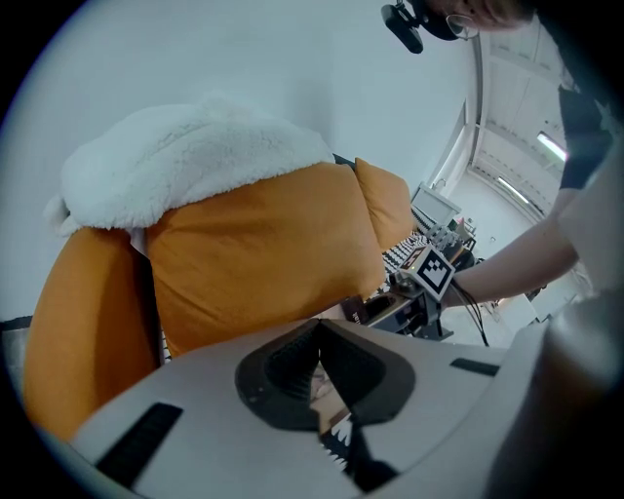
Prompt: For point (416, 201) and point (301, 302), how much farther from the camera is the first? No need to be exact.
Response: Around 1.16 metres, I think.

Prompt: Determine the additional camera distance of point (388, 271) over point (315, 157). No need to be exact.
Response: 0.23 metres farther.

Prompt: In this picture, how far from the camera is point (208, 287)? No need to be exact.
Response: Approximately 0.15 metres.

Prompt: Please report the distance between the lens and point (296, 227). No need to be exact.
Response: 0.22 metres, roughly.

